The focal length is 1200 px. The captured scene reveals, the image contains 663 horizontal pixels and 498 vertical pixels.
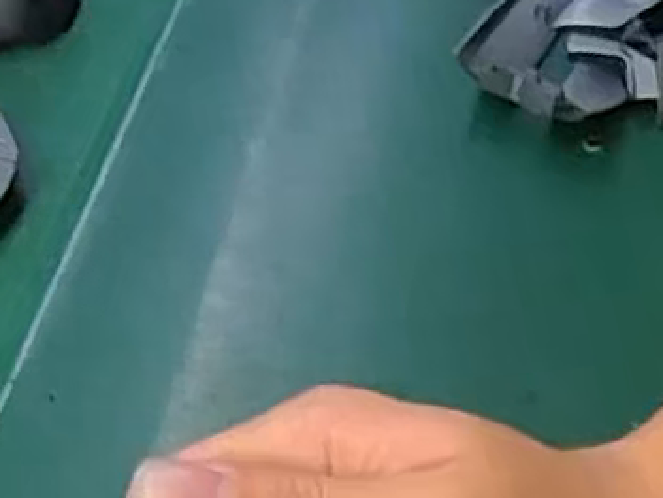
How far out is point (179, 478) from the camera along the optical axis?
0.792ft

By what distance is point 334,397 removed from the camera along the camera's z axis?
26.4 cm

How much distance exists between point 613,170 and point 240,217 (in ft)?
0.44

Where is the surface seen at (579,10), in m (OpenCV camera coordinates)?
(0.089, -0.086, 0.433)

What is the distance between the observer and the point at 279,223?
41.0 cm

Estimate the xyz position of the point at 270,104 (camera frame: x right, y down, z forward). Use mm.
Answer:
(-22, -53, 438)

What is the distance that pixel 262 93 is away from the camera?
17.35 inches

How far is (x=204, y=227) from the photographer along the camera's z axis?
0.40 metres

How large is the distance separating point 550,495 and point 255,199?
0.19 meters

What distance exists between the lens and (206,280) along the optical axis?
0.39 meters

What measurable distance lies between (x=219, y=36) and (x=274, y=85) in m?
0.03

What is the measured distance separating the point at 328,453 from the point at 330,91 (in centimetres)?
21.9

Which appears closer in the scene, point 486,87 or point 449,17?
point 486,87

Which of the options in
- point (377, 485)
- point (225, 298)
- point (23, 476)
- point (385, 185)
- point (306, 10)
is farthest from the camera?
point (306, 10)

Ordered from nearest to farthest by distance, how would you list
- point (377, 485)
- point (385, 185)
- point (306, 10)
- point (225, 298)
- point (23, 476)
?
1. point (377, 485)
2. point (23, 476)
3. point (225, 298)
4. point (385, 185)
5. point (306, 10)

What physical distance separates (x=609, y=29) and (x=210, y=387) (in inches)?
7.72

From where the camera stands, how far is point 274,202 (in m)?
0.41

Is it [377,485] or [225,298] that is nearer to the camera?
[377,485]

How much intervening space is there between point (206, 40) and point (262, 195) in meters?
0.07

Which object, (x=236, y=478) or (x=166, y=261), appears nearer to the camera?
(x=236, y=478)

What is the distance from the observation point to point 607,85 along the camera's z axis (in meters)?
0.43

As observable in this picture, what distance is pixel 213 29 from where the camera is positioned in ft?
1.50

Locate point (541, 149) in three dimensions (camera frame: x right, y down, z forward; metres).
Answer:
(0.076, -0.036, 0.431)
